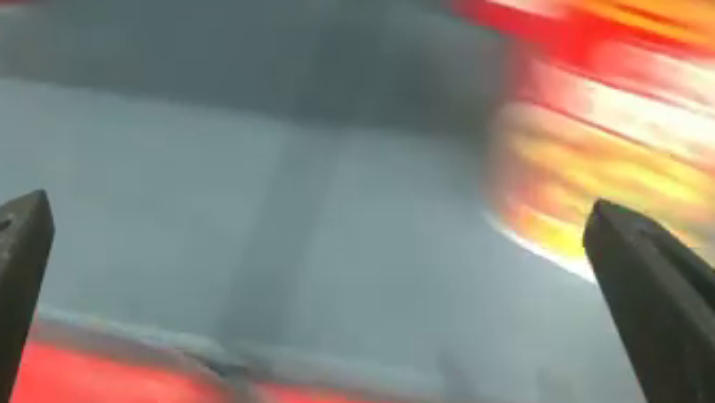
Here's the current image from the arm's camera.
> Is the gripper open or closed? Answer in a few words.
Open
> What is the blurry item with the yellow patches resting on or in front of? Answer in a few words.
A plain grey surface
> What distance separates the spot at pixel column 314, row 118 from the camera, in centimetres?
29.1 centimeters
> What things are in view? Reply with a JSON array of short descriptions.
["two dark gripper fingers", "blurry red, yellow and white item", "grey surface", "bright red area along the bottom edge"]
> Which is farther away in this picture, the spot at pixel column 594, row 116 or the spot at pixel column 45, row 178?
the spot at pixel column 45, row 178
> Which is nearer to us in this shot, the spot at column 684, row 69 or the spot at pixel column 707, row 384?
the spot at pixel column 707, row 384
